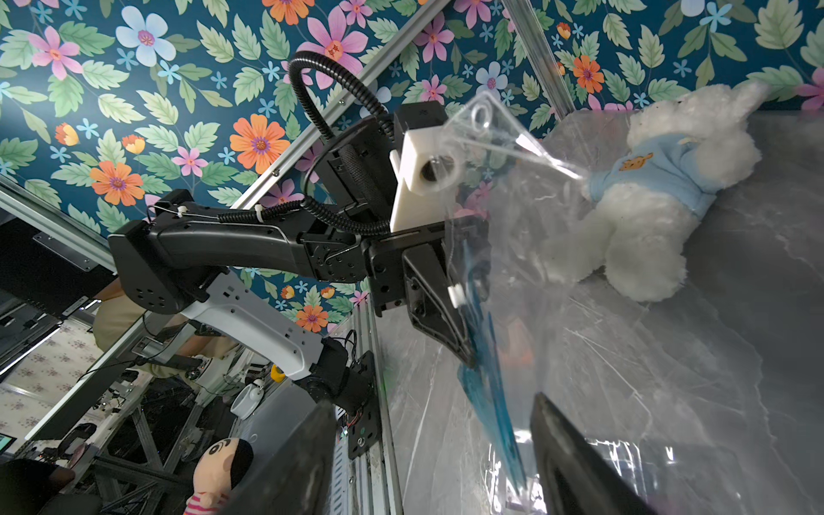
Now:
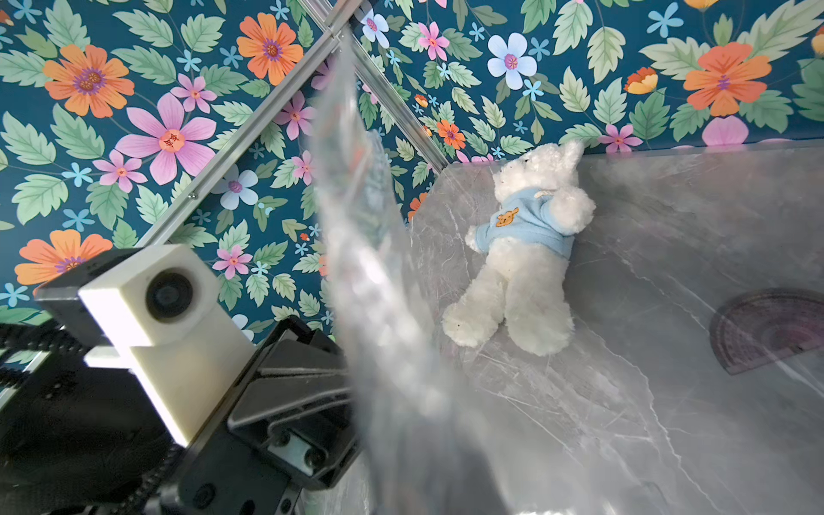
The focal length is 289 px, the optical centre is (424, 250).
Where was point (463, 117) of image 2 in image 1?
[609, 53]
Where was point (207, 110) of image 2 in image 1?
[363, 24]
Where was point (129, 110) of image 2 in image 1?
[309, 19]
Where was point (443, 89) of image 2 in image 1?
[594, 16]
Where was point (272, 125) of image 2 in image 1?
[411, 45]
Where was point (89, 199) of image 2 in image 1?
[275, 93]
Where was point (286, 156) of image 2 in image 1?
[418, 78]
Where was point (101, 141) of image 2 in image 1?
[288, 45]
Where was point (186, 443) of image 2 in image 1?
moved
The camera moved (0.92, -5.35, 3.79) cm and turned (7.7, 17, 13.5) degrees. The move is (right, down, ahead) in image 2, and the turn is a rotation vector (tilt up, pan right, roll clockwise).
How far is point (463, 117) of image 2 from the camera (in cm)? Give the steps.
Same point in image 1: (609, 53)
Lens distortion: small, but non-square pixels can throw off triangulation
Estimated depth ≈ 64.2 cm
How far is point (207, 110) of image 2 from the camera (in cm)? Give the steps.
Same point in image 1: (363, 24)
Lens distortion: small, but non-square pixels can throw off triangulation
Estimated depth ≈ 54.6 cm
